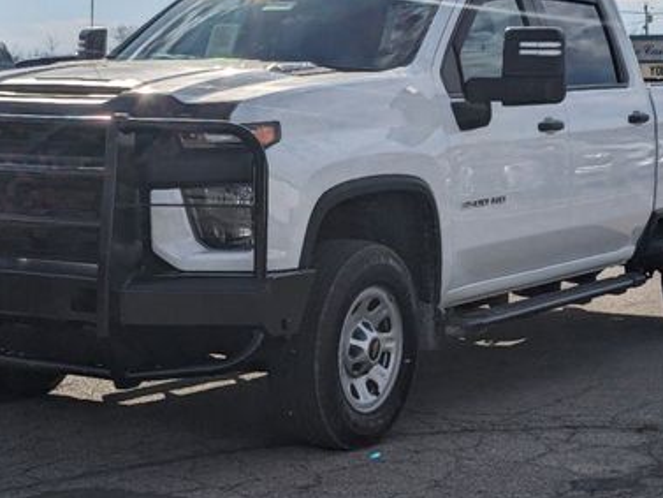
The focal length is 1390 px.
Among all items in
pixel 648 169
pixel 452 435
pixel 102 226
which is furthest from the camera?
pixel 648 169

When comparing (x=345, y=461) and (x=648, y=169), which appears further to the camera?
(x=648, y=169)

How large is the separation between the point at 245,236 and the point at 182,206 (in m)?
0.28

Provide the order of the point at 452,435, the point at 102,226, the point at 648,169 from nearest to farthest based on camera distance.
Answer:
the point at 102,226 < the point at 452,435 < the point at 648,169

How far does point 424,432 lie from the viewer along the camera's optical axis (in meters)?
6.37

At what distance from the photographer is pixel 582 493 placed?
17.8 ft

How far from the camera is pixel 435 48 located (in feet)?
21.4

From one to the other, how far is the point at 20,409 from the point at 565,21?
366 cm

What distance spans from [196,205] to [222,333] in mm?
531

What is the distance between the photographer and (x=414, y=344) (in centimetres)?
624

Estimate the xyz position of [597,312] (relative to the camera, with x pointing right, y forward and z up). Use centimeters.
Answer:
(190, 1003, -45)

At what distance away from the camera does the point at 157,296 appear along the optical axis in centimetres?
516

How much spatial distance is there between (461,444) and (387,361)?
0.48m

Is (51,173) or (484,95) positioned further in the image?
(484,95)

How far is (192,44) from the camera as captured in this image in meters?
7.07

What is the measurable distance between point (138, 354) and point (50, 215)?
2.07 feet

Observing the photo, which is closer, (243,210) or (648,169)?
(243,210)

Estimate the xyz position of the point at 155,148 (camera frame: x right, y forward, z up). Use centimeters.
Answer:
(-66, 522, 38)

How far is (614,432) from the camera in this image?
21.1 feet

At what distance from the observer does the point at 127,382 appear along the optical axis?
5.48m

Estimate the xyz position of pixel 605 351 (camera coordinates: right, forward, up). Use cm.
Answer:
(167, 852, -62)

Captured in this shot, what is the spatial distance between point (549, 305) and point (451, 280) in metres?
0.96

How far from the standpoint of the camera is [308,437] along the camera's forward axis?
5.83 meters
